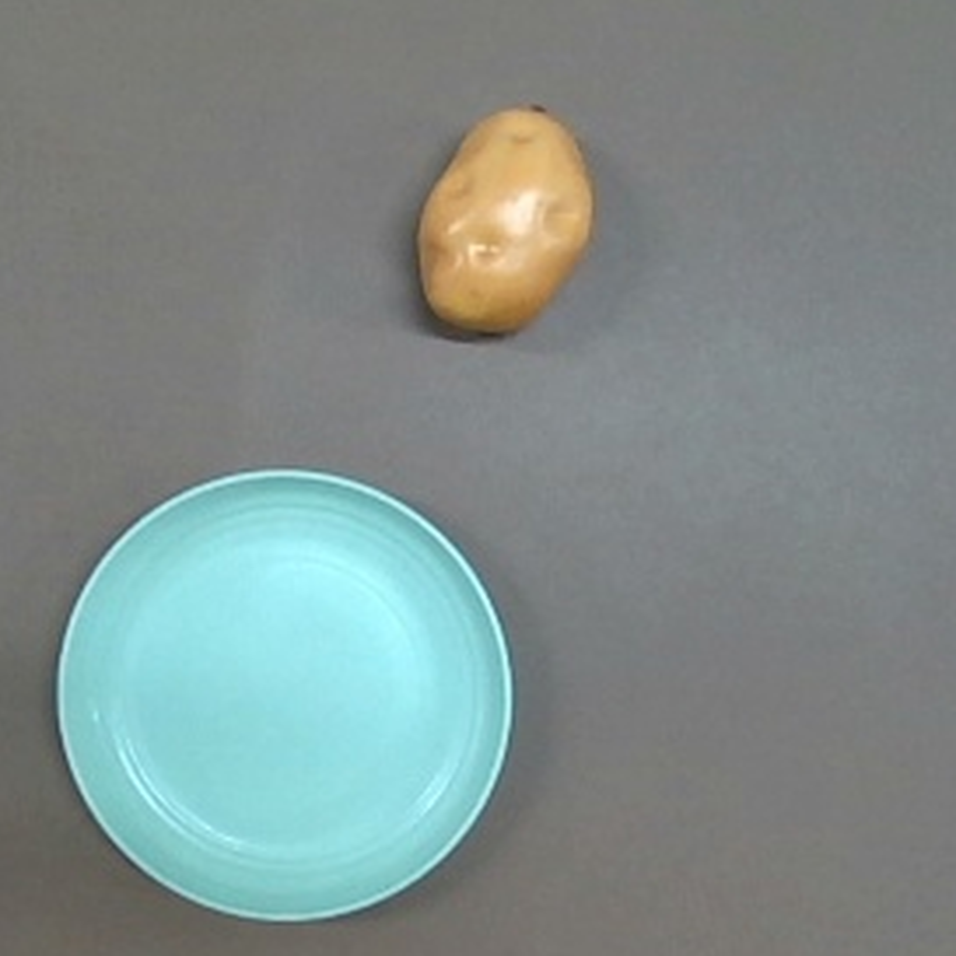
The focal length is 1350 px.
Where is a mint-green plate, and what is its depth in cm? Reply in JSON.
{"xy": [285, 698], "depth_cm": 60.4}
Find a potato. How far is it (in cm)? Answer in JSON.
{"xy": [502, 236], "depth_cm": 54.4}
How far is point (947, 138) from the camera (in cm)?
58.8
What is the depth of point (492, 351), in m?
0.597
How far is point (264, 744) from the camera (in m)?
0.606
